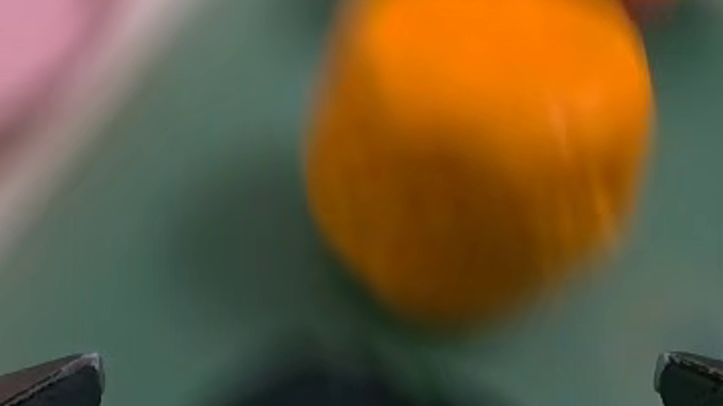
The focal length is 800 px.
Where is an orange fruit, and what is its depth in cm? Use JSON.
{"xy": [479, 138], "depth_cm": 13.5}
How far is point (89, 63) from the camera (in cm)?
22.0
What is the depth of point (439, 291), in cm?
15.5
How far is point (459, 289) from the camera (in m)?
0.153
